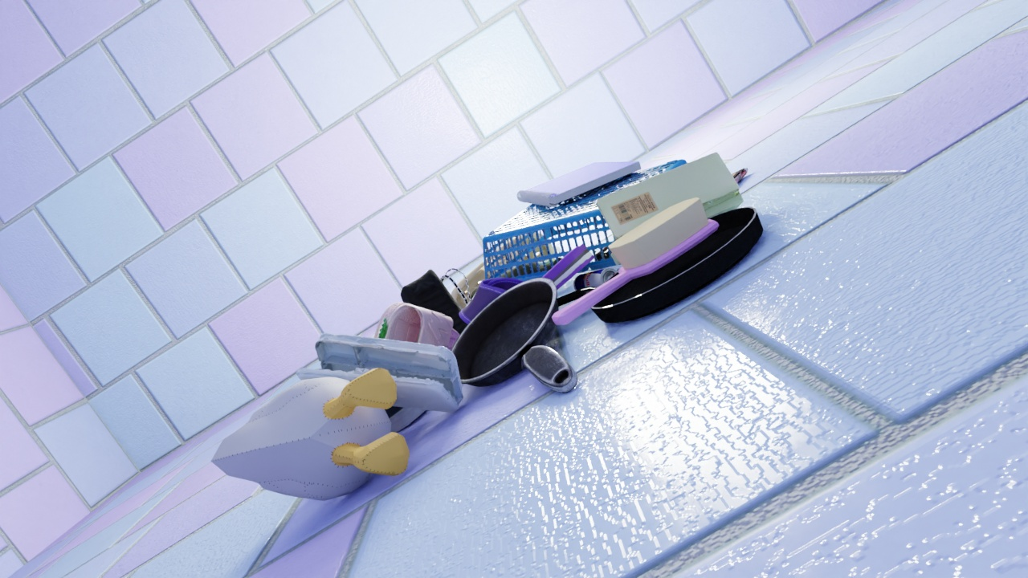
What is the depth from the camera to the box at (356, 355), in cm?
95.8
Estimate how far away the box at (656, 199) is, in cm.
102.2
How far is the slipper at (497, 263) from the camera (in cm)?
151.9
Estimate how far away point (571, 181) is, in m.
1.31
